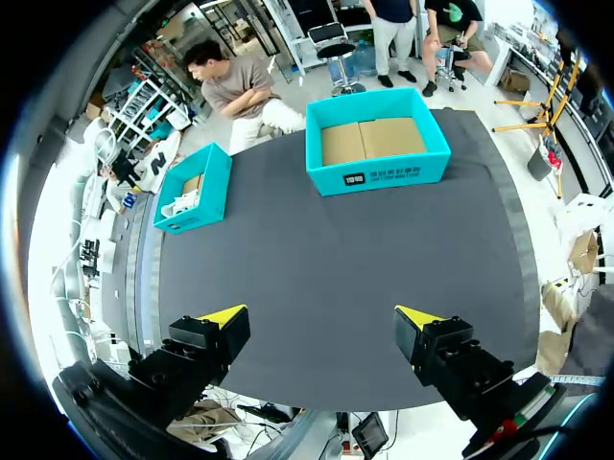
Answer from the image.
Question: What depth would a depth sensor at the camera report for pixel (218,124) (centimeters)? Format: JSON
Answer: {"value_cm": 236.4}

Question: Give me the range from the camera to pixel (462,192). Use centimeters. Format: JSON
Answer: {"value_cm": 48.9}

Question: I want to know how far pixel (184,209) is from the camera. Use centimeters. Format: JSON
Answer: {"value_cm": 68.7}

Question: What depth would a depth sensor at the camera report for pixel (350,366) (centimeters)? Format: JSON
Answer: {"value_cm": 45.4}

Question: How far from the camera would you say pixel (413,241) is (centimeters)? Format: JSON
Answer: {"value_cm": 50.0}

